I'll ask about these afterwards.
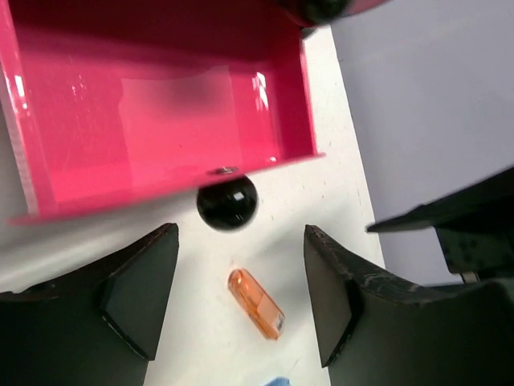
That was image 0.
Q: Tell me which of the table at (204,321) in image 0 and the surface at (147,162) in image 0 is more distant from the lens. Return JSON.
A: {"estimate": "table at (204,321) in image 0"}
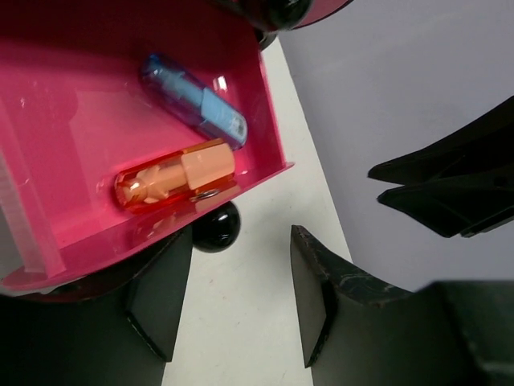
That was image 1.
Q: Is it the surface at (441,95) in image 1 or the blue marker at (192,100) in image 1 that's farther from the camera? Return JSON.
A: {"estimate": "surface at (441,95) in image 1"}
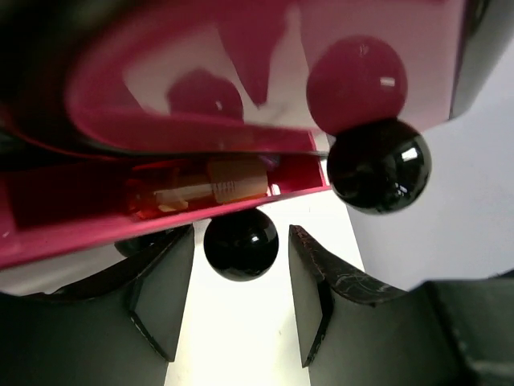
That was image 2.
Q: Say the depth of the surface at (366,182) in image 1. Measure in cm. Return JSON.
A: {"estimate_cm": 62.7}
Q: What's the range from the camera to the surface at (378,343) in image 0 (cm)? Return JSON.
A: {"estimate_cm": 6.3}
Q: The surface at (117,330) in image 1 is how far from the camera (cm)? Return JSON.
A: {"estimate_cm": 6.8}
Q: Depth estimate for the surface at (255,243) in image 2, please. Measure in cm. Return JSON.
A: {"estimate_cm": 13.2}
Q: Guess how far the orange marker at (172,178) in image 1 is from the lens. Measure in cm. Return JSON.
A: {"estimate_cm": 15.2}
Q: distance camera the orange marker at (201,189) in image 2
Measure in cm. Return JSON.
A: {"estimate_cm": 10.5}
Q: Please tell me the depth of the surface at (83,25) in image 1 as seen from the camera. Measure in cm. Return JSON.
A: {"estimate_cm": 13.1}
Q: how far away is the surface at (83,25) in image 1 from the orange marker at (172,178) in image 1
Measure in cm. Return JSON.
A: {"estimate_cm": 7.4}
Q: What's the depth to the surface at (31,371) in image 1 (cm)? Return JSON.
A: {"estimate_cm": 4.7}
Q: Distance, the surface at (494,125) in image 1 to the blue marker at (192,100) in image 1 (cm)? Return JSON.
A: {"estimate_cm": 22.3}
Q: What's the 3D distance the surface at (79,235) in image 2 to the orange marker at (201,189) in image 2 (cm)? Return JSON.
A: {"estimate_cm": 3.9}
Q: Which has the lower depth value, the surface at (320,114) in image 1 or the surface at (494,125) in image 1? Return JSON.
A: {"estimate": "surface at (494,125) in image 1"}
